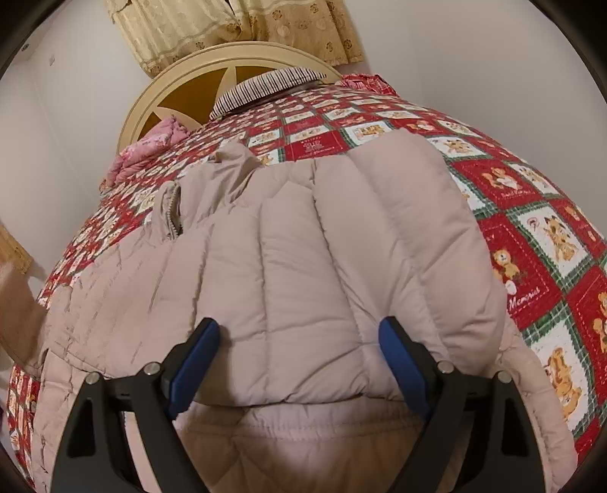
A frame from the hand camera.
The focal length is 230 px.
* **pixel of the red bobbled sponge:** Not visible.
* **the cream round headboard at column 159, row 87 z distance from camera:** 41.7 in.
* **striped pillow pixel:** column 265, row 85
